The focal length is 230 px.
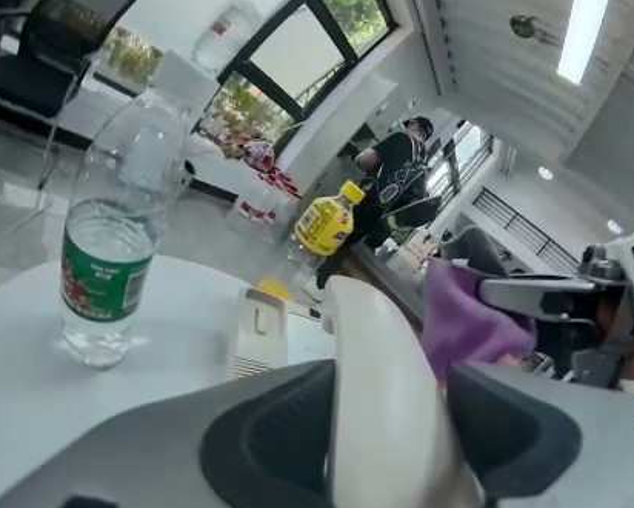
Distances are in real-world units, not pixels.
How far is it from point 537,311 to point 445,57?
3.423 meters

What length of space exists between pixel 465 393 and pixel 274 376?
74 mm

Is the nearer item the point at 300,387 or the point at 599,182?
the point at 300,387

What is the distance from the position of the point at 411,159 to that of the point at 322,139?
109.5cm

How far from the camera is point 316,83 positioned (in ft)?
7.261

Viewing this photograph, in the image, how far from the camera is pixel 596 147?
108.7cm

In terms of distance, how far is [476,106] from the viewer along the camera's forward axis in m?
2.276

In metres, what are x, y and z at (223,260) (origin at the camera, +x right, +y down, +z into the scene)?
(-0.622, 0.047, 1.584)

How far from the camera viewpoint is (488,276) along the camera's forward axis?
181 mm

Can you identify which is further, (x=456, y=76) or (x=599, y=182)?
(x=456, y=76)

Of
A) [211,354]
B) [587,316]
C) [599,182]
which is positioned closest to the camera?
[587,316]

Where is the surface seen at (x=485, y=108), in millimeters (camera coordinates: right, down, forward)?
(2100, -1984, 2184)

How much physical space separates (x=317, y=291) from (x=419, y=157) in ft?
4.344

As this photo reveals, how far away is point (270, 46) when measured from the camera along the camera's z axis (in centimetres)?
171.5

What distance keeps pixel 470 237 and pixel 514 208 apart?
7.462 meters

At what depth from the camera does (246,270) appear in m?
1.671

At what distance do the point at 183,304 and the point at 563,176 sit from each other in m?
3.371

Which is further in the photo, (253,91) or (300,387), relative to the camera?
(253,91)

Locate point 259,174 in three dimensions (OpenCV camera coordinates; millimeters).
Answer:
(-469, -612, 1823)

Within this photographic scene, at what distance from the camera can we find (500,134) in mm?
2066

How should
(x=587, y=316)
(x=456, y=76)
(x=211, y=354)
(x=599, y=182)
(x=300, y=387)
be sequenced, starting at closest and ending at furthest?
(x=300, y=387) → (x=587, y=316) → (x=211, y=354) → (x=599, y=182) → (x=456, y=76)

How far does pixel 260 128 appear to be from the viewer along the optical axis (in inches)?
90.11

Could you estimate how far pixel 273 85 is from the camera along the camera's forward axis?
77.96 inches
